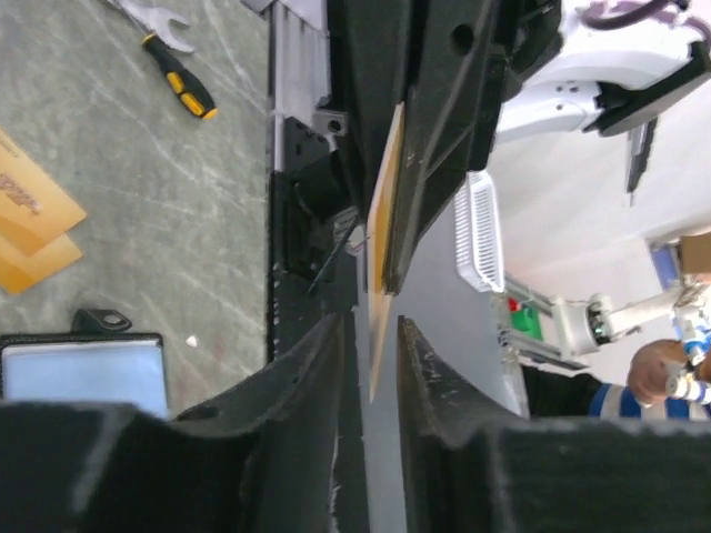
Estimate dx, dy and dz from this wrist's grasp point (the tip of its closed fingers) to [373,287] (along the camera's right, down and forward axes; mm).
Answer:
(1, -12, -2)

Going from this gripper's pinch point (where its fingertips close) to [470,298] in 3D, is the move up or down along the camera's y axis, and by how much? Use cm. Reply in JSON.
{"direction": "down", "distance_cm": 3.6}

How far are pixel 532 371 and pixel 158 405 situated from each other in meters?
0.91

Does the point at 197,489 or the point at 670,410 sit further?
the point at 670,410

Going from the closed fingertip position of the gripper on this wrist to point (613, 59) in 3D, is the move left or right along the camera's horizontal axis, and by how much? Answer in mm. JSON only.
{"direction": "right", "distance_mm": 196}

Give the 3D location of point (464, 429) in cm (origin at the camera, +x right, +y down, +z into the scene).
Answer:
(1.6, 2.3, 6.8)

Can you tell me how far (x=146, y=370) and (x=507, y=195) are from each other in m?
1.52

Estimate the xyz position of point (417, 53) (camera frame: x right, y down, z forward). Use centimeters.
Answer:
(2.0, -6.7, 15.0)

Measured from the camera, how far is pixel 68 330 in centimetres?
33.6

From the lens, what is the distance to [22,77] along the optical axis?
1.204ft

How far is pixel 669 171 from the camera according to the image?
5.324 ft

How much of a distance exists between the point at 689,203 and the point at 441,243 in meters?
1.65

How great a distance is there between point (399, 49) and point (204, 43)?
1.465 ft

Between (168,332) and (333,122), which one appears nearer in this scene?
(333,122)

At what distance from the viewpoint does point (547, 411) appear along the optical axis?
3.422ft

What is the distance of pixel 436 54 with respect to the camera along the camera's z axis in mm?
145

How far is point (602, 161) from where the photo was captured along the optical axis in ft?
5.02

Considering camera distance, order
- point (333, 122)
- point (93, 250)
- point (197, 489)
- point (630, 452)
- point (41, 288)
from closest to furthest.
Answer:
point (630, 452) → point (197, 489) → point (333, 122) → point (41, 288) → point (93, 250)

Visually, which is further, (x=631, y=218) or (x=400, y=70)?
(x=631, y=218)

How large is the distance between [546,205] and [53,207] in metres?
1.72

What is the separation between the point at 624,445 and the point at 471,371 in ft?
2.42

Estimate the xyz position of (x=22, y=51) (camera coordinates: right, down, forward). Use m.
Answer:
(-0.247, -0.160, 0.373)

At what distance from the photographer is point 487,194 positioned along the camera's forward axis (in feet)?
2.98

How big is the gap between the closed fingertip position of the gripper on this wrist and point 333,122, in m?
0.10

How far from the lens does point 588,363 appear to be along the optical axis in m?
1.07

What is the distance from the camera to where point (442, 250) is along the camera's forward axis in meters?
0.79

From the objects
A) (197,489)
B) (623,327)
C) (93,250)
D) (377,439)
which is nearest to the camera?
(197,489)
